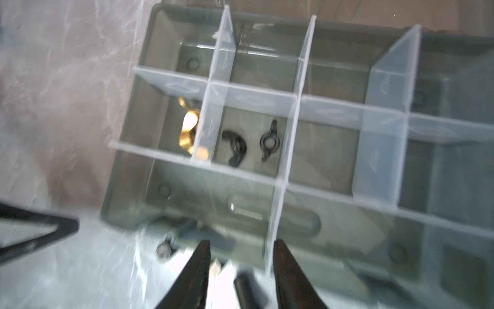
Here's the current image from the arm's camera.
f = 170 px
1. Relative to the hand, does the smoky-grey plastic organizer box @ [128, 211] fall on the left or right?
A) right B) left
B
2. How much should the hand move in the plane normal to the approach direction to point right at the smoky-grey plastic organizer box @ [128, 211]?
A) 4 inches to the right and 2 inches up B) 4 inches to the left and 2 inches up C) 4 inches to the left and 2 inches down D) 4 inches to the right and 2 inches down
C
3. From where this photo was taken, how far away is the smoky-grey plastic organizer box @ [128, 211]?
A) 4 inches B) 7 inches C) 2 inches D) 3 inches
B
